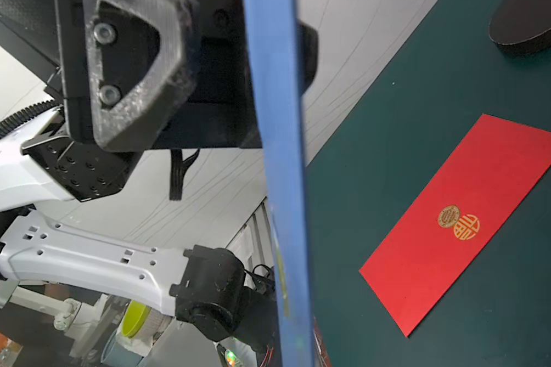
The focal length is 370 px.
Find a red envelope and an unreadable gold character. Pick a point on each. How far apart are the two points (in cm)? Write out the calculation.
Red envelope: pixel (502, 174), depth: about 29.3 cm
Unreadable gold character: pixel (467, 226), depth: about 29.1 cm
Difference across the image: about 4.8 cm
Depth difference = 29.3 - 29.1 = 0.2 cm
Distance = sqrt(difference across the image^2 + depth difference^2) = sqrt(4.8^2 + 0.2^2) = 4.8 cm
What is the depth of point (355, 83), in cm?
59.6
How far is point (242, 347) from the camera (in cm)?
40.6
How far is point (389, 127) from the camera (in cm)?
40.2
